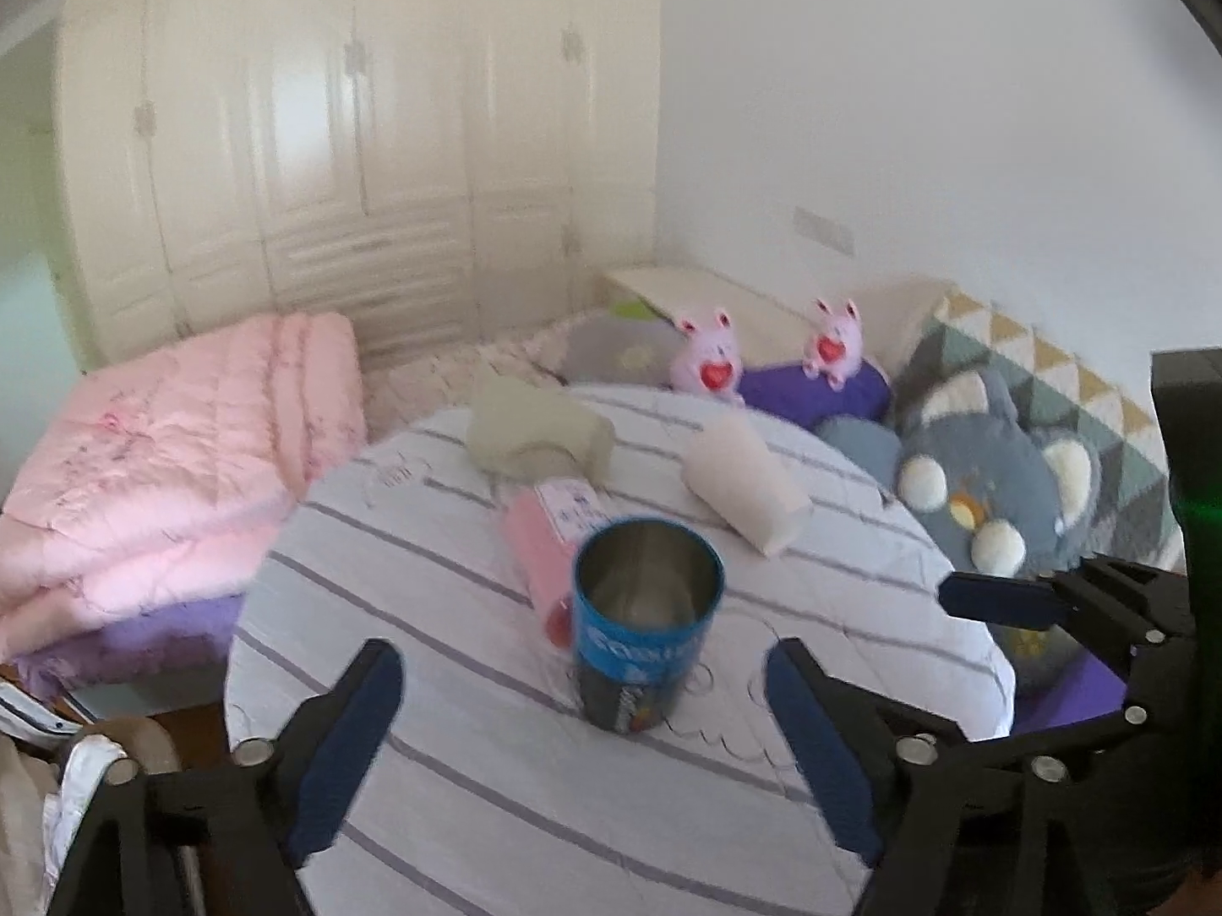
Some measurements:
1. If both were identical tools, which would look smaller to this wrist camera, the blue metal cup at (645,578) or the white paper cup at (729,467)?
The white paper cup.
2. Suppose a radar at the camera lens pinged once. Would the echo off the white paper cup at (729,467) arrive after the echo off the blue metal cup at (645,578)?
Yes.
